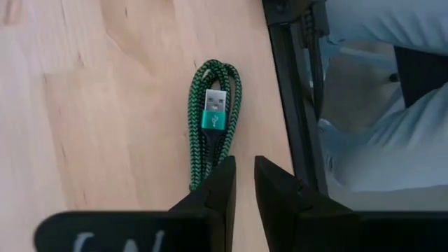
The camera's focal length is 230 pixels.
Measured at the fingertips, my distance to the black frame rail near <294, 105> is 0.064 m.
